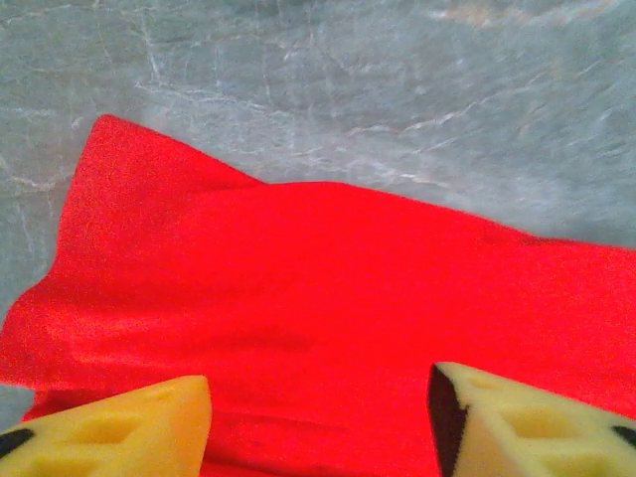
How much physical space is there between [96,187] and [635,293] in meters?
0.254

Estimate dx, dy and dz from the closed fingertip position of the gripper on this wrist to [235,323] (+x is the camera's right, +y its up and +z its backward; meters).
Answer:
(-0.035, -0.002, -0.077)

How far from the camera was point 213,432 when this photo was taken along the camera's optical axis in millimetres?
179

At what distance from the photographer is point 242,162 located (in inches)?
7.18

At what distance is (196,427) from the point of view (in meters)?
0.085

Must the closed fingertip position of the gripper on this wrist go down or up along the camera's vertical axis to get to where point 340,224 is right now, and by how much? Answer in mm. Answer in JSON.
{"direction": "up", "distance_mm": 42}

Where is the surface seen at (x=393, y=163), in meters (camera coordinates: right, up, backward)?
(0.039, 0.037, -0.189)

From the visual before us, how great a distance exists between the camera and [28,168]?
0.173 m

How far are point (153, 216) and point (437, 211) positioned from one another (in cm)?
12.8

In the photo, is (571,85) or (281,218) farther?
(571,85)

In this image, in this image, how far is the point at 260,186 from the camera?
0.169m

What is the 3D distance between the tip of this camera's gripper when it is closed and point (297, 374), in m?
0.087

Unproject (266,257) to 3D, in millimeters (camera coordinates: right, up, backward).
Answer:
(-20, -8, -171)

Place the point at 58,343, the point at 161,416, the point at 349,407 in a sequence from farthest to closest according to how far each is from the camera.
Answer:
the point at 349,407 > the point at 58,343 > the point at 161,416

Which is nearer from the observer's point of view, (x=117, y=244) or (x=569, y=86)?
(x=117, y=244)

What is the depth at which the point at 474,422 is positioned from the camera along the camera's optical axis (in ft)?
0.225

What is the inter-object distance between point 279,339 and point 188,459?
0.094 metres

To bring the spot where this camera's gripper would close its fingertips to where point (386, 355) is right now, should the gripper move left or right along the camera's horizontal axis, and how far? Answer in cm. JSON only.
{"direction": "right", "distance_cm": 3.2}

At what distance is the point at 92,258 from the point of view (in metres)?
0.166

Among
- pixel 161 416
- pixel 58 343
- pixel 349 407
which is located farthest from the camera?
pixel 349 407

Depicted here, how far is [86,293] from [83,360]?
0.092 ft

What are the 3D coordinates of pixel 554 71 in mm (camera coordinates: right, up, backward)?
(121, 85, -195)

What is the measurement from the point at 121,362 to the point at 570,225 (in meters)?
0.226

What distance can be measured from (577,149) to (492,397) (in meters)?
0.179

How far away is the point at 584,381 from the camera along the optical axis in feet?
0.624

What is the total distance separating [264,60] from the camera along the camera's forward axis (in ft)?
0.592

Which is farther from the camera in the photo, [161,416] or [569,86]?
[569,86]
